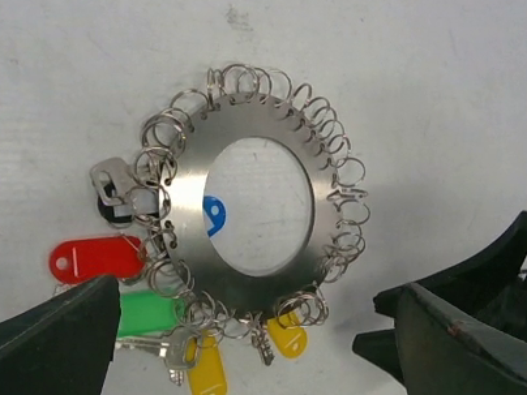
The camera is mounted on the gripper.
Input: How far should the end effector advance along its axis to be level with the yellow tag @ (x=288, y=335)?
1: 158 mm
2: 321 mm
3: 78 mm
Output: 3
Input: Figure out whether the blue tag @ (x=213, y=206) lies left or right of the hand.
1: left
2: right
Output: 1
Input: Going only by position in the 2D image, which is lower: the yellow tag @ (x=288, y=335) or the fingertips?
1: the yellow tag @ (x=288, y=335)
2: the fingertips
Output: 1
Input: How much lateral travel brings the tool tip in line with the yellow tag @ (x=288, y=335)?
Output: right: 14 mm
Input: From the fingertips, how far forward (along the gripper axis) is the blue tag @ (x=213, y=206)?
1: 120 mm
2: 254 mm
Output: 1
